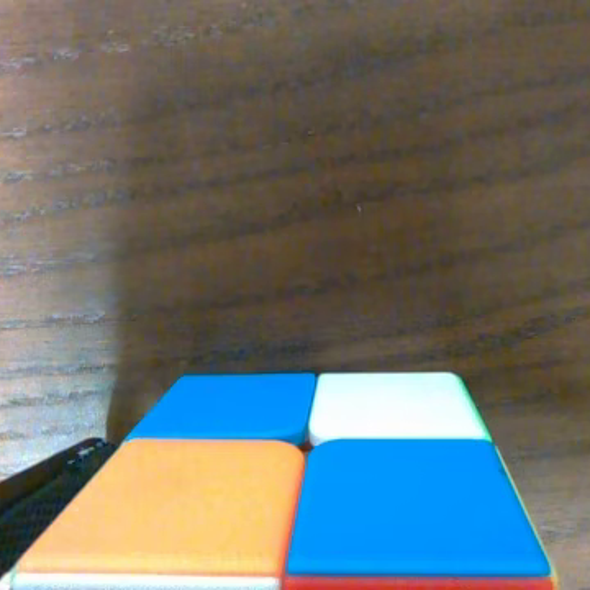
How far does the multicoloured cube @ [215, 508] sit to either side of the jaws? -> 0.016 m left.
